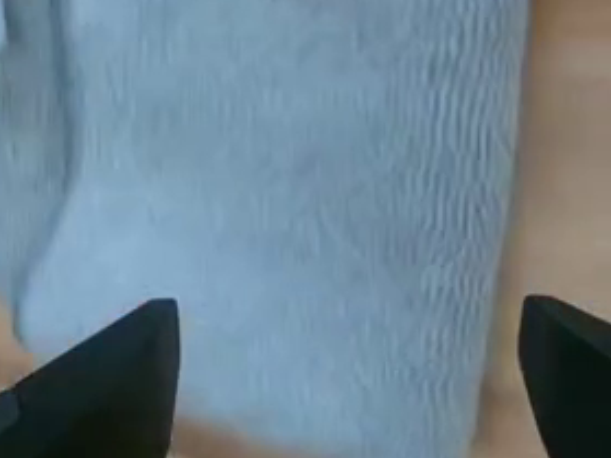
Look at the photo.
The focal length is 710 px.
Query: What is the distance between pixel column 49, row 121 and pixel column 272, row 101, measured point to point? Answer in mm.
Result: 89 millimeters
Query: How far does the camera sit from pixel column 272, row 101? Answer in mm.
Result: 182 millimeters
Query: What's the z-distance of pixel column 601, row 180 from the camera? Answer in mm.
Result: 145 millimeters
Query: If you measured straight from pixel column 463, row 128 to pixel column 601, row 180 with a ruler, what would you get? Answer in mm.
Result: 31 millimeters
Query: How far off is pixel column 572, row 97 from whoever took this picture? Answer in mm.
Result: 144 millimeters
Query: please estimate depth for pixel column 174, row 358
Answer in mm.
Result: 100 millimeters
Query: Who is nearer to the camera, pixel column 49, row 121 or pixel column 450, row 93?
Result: Pixel column 450, row 93
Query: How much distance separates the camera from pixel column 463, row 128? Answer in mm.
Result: 157 millimeters
